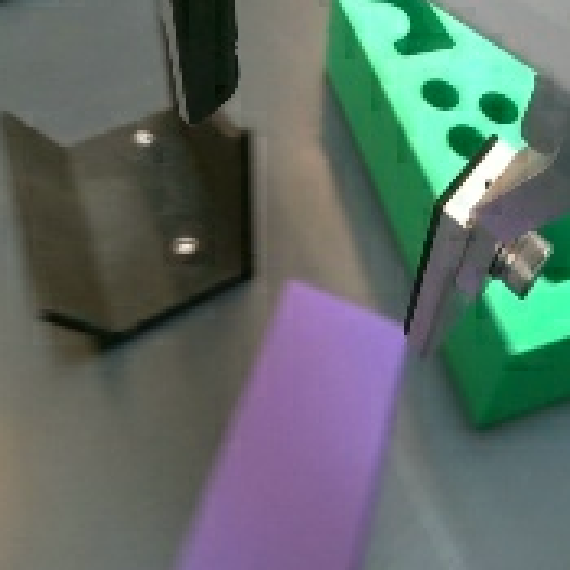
Where along the depth axis is pixel 441,555, counting from the camera?
a. 0.211 m b. 0.333 m
=> a
Which is closer: pixel 304,428, pixel 161,392?
a. pixel 161,392 b. pixel 304,428
=> b
distance from camera to pixel 376,444?
a. 0.283 m b. 0.196 m
=> b
